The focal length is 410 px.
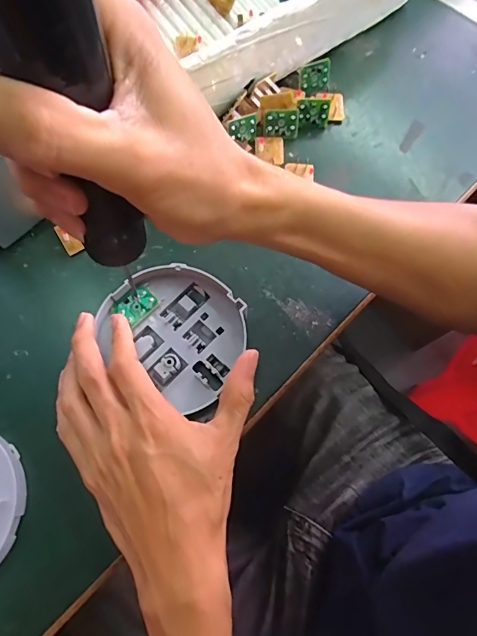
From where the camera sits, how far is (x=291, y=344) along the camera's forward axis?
0.309 m

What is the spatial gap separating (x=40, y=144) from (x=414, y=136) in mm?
360

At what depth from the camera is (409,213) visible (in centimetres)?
23.1

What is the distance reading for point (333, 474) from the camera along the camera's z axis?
0.471 m

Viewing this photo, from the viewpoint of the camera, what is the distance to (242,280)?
323 millimetres

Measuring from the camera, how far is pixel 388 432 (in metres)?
0.484

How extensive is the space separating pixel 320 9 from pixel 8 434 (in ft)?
1.315

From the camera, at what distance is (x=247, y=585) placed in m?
0.437

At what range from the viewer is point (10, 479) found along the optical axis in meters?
0.260

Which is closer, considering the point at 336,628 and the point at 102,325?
the point at 102,325

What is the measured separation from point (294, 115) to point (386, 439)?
364 mm

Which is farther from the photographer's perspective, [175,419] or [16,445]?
[16,445]

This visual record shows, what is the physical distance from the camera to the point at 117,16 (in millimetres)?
141

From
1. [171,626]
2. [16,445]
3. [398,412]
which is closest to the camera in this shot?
[171,626]

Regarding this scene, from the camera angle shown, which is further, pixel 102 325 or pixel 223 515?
pixel 102 325

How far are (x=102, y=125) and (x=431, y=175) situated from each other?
326mm

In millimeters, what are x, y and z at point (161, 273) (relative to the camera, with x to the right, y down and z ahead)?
(-58, -33, 308)

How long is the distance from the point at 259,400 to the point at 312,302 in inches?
3.38

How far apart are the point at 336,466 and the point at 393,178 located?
0.313 meters

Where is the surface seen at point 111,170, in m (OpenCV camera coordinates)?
(-0.042, -0.049, 0.138)

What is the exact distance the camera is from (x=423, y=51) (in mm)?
406

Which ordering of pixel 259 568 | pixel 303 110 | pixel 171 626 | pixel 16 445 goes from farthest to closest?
pixel 259 568 > pixel 303 110 > pixel 16 445 > pixel 171 626

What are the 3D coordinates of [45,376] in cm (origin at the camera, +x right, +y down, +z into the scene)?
(-13.6, 4.2, 29.3)
